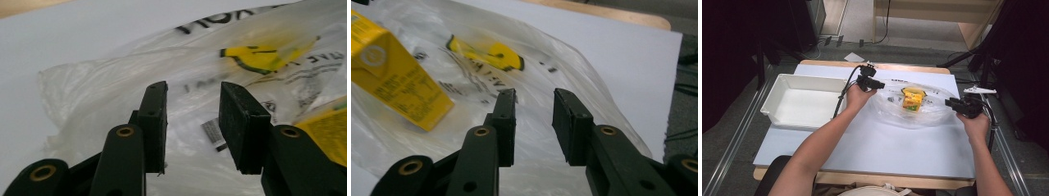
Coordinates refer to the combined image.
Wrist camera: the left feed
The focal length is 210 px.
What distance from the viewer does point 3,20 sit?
184 mm

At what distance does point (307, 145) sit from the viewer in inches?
2.60

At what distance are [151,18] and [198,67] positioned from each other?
0.251 ft

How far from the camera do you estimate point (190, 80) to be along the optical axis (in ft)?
0.643

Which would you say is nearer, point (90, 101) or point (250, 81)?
point (90, 101)

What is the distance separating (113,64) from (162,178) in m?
0.107

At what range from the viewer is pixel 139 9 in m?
0.224

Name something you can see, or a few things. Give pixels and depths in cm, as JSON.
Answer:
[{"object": "bag", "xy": [198, 123], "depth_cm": 18.4}, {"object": "carton", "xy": [344, 129], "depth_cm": 13.9}]

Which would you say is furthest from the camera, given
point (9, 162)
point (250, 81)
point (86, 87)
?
point (250, 81)

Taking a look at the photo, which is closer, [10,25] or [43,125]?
[43,125]

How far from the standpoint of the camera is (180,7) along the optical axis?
23.8 centimetres

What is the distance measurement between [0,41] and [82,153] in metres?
0.122

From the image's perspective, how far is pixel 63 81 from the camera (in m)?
0.174

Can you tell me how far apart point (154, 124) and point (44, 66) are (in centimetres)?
14.7

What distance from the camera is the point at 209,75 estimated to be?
201 millimetres

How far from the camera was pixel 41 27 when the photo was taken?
0.189m

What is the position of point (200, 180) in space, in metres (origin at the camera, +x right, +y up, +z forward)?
(0.021, -0.065, 0.164)

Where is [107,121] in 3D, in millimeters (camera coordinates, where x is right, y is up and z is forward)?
(-53, -19, 167)
